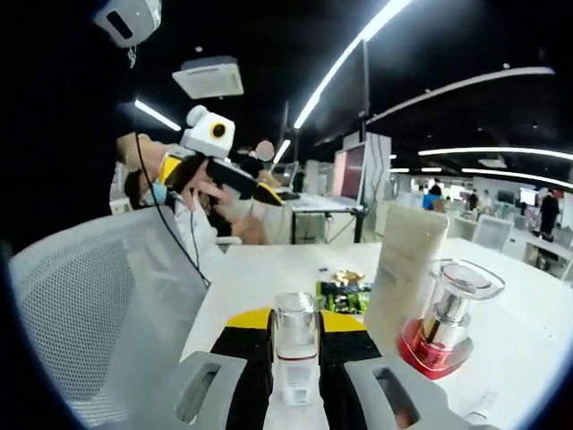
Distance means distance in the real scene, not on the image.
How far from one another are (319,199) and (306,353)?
81.6 centimetres

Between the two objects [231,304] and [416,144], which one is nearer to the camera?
[231,304]

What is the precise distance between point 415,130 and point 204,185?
512.2 centimetres

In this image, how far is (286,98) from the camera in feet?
10.682

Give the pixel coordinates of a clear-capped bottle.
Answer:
[295, 358]

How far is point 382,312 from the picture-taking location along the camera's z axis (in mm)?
107

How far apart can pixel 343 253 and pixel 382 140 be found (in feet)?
16.723

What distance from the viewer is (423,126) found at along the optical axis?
3357 mm

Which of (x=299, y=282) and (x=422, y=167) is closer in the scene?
(x=299, y=282)

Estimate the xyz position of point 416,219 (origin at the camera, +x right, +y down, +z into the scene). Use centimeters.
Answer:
(6.6, -0.2, 9.1)

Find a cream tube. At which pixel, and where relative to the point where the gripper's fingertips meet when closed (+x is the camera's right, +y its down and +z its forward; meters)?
(405, 269), offset (0.050, -0.029, -0.034)

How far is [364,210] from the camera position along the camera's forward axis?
2.293 feet

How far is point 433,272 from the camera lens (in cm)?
7.3

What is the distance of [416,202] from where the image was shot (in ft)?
9.229

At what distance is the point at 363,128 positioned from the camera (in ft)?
2.266

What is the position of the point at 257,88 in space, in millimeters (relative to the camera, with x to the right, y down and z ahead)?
(-760, -2518, 2827)

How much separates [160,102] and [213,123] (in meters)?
4.478

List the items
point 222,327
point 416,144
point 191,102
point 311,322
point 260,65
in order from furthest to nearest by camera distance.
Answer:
point 416,144 > point 191,102 > point 260,65 > point 222,327 > point 311,322

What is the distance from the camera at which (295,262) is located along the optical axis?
19.01 inches
